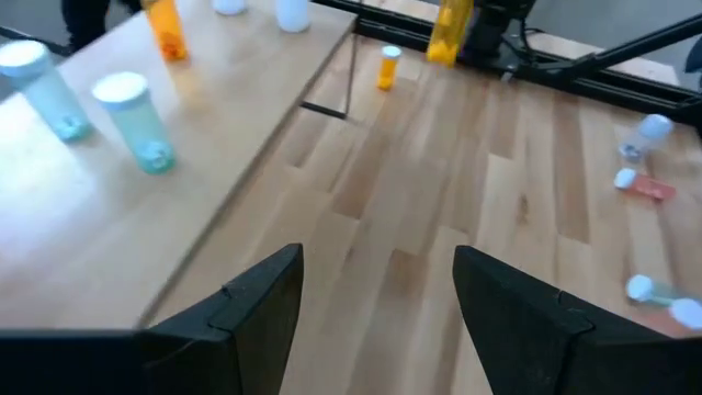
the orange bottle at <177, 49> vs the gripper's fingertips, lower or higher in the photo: higher
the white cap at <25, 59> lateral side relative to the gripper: left
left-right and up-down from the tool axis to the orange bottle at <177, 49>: 6.5 inches to the left, then 2.9 inches up
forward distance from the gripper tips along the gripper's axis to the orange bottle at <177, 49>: 9.3 inches
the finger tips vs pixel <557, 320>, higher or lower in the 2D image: higher
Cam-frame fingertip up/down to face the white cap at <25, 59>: up
